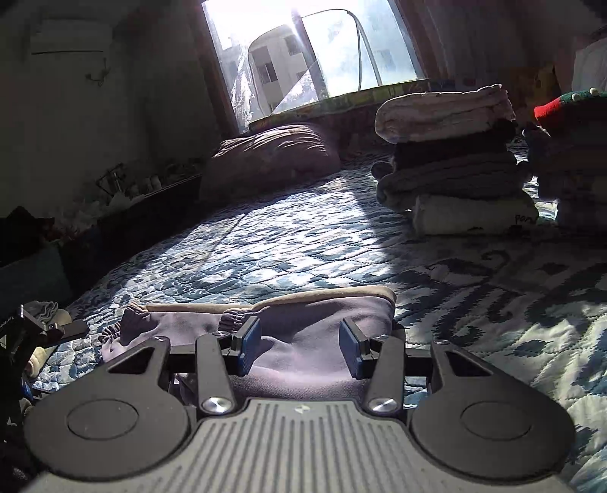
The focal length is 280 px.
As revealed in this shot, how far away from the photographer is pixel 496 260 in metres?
0.276

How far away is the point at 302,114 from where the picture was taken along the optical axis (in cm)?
160.7

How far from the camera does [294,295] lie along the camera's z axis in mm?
266

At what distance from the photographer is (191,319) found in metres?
0.326

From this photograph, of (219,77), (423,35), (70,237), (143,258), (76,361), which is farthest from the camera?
(219,77)

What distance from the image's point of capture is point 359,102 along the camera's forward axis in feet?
4.852

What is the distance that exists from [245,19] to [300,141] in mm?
1218

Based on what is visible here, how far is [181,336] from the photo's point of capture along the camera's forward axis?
30.3 centimetres

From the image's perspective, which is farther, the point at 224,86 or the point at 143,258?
the point at 224,86

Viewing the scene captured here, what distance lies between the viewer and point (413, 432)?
0.046 meters

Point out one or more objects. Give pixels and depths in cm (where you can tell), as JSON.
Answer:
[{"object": "window", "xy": [311, 49]}, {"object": "purple pillow", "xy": [273, 155], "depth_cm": 123.2}, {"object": "pants", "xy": [311, 322], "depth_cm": 24.6}]

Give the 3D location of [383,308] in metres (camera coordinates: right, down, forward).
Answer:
(0.069, 0.043, 0.224)

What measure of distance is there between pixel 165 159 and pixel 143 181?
395 mm

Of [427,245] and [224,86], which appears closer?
[427,245]

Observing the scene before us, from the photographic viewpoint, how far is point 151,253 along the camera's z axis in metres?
0.873

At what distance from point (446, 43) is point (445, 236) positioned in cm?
154.2

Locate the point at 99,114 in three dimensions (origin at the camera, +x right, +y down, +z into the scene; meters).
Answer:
(-1.553, -1.096, 1.560)

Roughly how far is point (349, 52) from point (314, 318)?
172.2 centimetres
